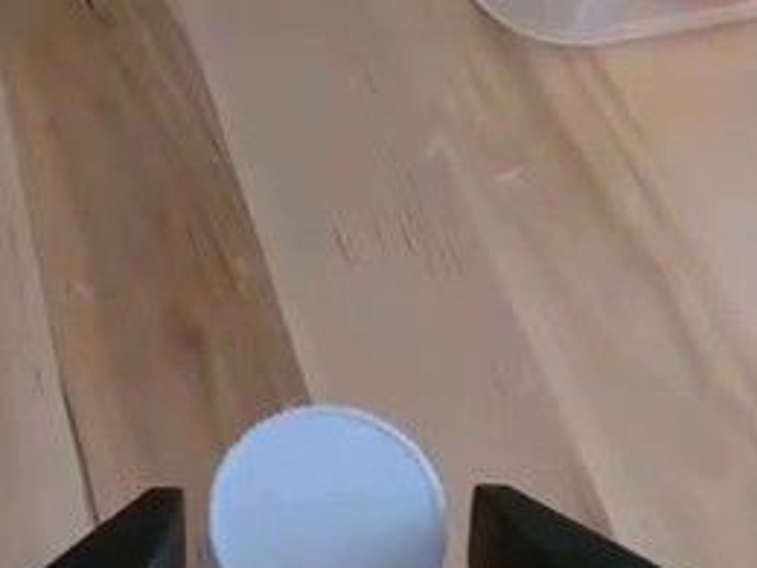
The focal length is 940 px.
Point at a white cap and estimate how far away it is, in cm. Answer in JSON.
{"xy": [324, 531], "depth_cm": 10.0}
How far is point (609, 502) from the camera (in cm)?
16.3
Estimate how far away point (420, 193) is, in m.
0.19
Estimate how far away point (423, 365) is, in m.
0.17
